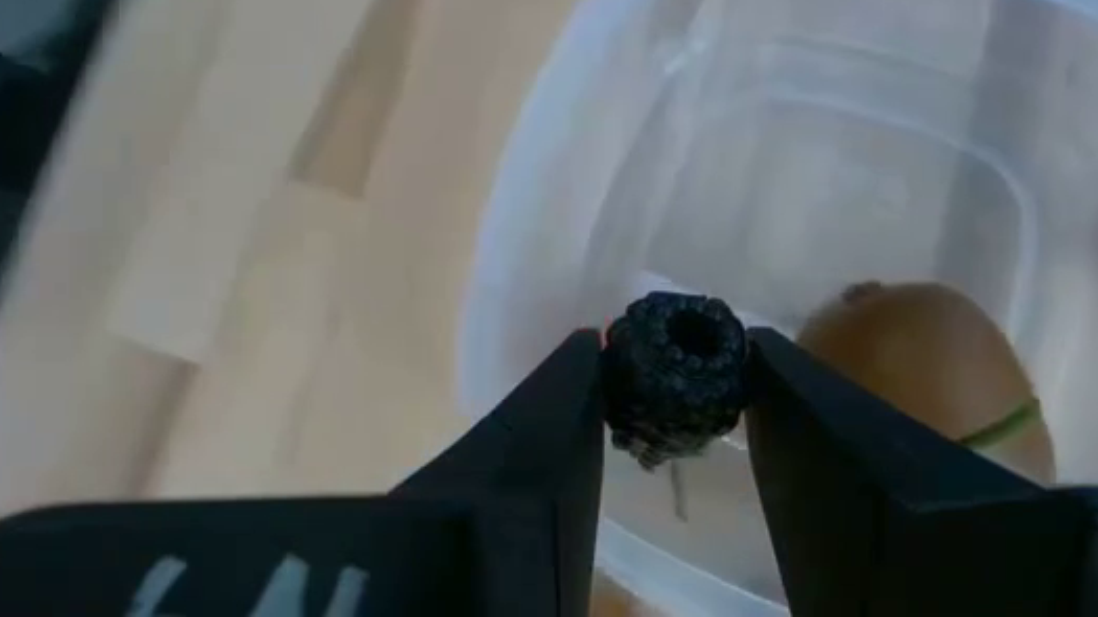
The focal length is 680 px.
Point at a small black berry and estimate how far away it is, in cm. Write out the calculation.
Position in the image: (672, 362)
Opposite edges: (671, 460), (678, 293)
Size in pixels = √((678 - 671)² + (460 - 293)²) = 167 px
Real size ≈ 2.5 cm
Depth = focal length · real size / size in pixels = 680 · 2.5 / 167 = 10.2 cm
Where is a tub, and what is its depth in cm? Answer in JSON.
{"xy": [814, 113], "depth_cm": 20.5}
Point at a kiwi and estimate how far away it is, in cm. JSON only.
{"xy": [919, 356], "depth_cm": 14.0}
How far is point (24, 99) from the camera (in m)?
0.262
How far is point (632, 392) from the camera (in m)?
0.095
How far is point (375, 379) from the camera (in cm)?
21.7
